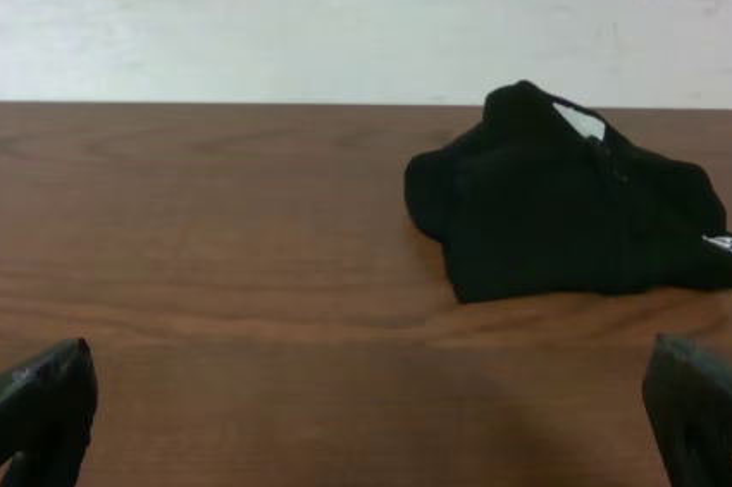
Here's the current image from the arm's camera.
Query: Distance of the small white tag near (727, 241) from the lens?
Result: About 344mm.
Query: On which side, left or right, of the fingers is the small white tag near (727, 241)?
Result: Easy: right.
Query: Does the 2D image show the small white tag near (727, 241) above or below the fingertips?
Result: In the 2D image, the small white tag near (727, 241) is above the fingertips.
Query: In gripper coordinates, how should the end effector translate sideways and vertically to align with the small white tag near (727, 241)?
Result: You'd move 223mm to the right and 107mm down.
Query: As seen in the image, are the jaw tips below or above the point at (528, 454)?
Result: The jaw tips appear above the point at (528, 454) in the image.
